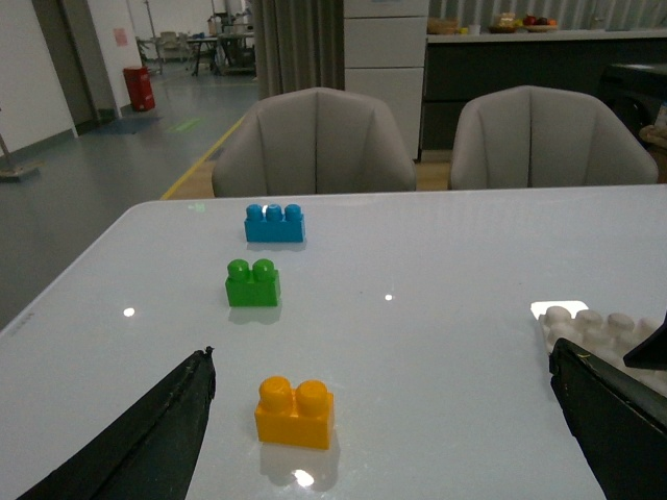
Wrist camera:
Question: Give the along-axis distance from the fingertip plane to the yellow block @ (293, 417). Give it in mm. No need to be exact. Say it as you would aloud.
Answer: one hundred fifty-eight millimetres

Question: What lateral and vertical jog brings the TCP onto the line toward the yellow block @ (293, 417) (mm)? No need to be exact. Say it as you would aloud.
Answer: left by forty-three millimetres and down by two hundred twenty-three millimetres

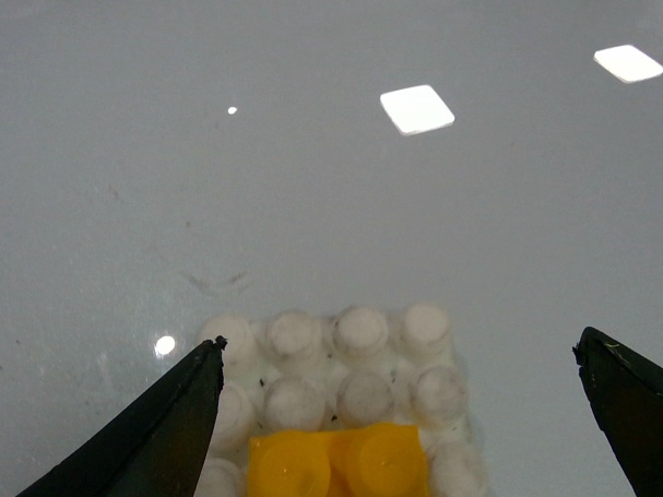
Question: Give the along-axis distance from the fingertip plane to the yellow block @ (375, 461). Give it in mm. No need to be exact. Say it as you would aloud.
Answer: six millimetres

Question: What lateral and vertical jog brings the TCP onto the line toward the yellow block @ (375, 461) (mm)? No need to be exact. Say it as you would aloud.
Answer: left by one millimetre and down by fifty-nine millimetres

